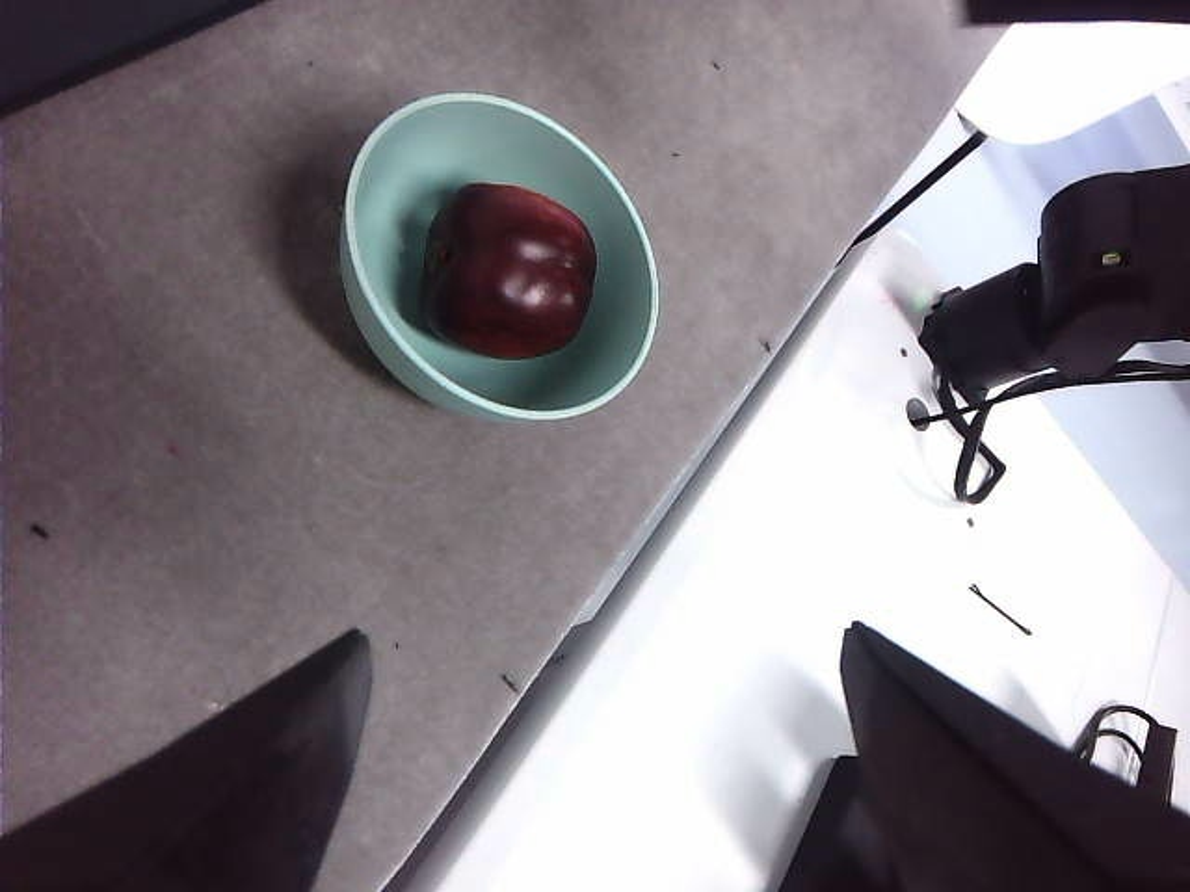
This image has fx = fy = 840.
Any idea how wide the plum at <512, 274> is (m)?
roughly 0.060 m

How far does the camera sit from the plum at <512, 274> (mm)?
Maybe 290 mm.

